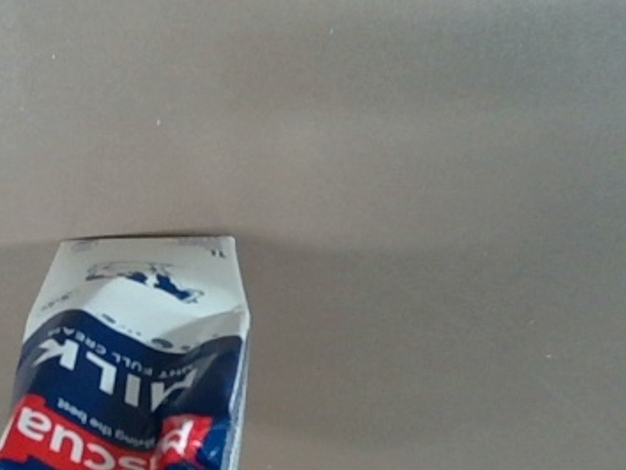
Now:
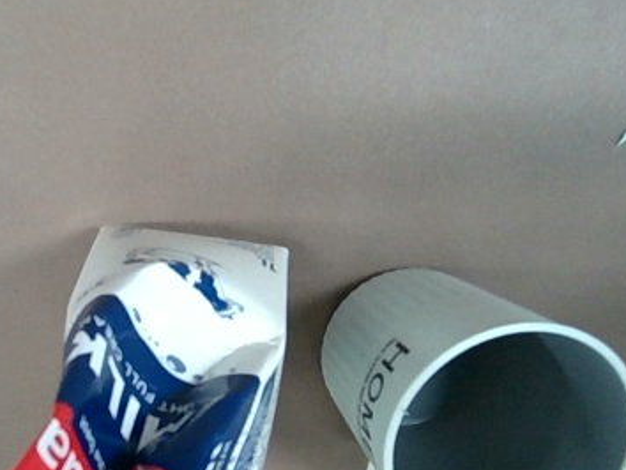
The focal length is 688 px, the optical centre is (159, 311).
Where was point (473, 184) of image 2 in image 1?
out of view
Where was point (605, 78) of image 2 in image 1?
out of view
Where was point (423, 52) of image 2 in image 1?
out of view
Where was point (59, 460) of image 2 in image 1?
moved
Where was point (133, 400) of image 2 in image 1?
moved
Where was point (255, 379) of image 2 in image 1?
moved
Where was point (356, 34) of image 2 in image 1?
out of view
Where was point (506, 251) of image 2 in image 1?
out of view
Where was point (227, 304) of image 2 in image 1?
moved
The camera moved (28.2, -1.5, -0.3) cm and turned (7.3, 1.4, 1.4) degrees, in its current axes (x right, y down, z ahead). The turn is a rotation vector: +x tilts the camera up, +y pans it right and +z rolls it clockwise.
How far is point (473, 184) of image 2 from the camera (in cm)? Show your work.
In image 1: out of view, so can't triangulate
Estimated depth: about 28.5 cm
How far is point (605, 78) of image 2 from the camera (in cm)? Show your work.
In image 1: out of view, so can't triangulate
Estimated depth: about 27.4 cm
